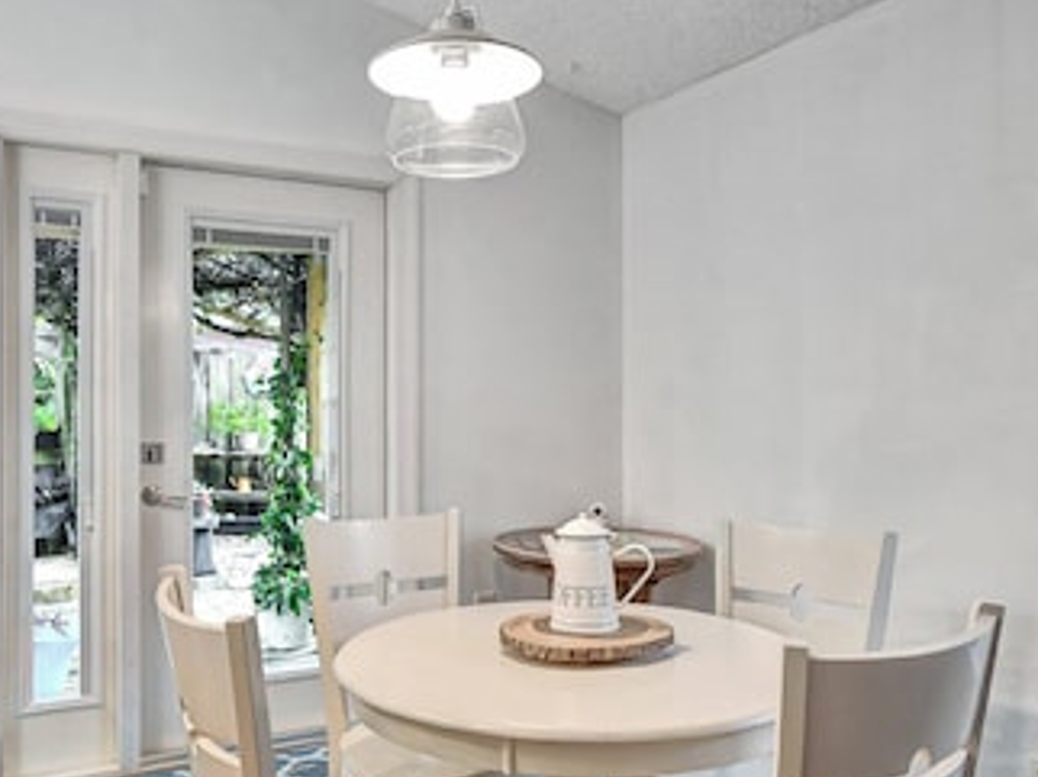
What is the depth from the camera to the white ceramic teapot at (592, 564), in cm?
187.9
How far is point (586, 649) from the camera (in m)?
1.757
